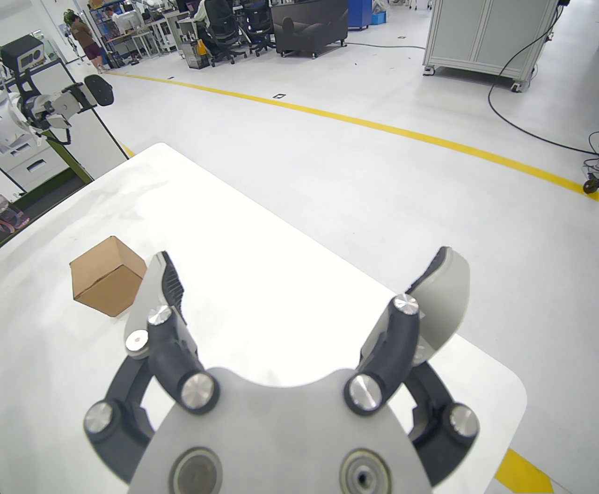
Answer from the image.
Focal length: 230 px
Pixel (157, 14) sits 3.27 m from the camera.
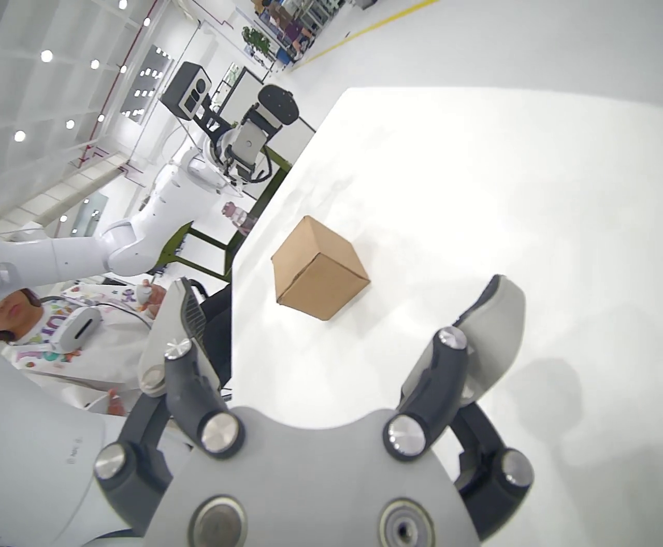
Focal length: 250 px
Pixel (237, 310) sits 0.60 m from the camera.
